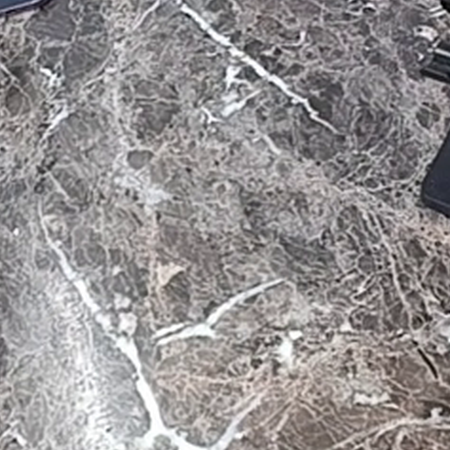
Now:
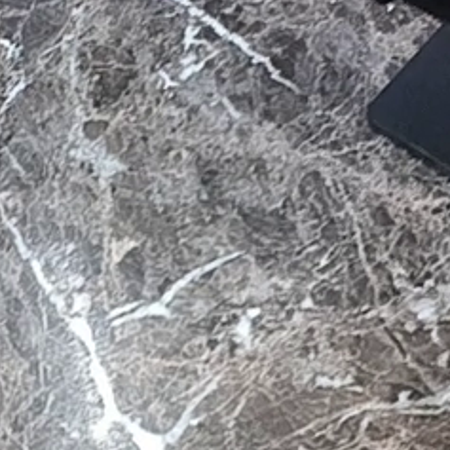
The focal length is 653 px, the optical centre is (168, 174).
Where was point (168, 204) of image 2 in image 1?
[212, 232]
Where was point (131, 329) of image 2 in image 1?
[178, 348]
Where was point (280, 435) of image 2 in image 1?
[320, 448]
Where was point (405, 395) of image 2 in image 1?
[437, 412]
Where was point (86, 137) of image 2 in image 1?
[130, 166]
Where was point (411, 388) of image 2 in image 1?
[442, 405]
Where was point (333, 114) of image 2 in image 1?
[368, 154]
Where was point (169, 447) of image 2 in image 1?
out of view
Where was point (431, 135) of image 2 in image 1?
out of view
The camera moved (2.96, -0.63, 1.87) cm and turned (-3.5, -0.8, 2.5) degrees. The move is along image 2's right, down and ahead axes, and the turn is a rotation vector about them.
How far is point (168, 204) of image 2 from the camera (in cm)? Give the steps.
Same point in image 1: (212, 232)
Lens distortion: small
Corrected for the turn = (212, 232) rotated by (3.5, 0.8, -2.5) degrees = (223, 190)
Disparity in x = 223 − 168 = 55 px
Pixels from centre = 223 − 168 = 55 px
Depth = (focal length × move right − pixels from centre × move ahead) ÷ disparity = (653 × 2.96 − 55 × 1.87) ÷ 55 = (1932.88 − 102.85) ÷ 55 = 1830.03 ÷ 55 = 33.3 cm
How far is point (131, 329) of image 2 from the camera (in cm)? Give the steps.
Same point in image 1: (178, 348)
Lens distortion: small
Corrected for the turn = (178, 348) rotated by (3.5, 0.8, -2.5) degrees = (194, 305)
Disparity in x = 194 − 131 = 63 px
Pixels from centre = 194 − 168 = 26 px
Depth = (focal length × move right − pixels from centre × move ahead) ÷ disparity = (653 × 2.96 − 26 × 1.87) ÷ 63 = (1932.88 − 48.62) ÷ 63 = 1884.26 ÷ 63 = 29.9 cm
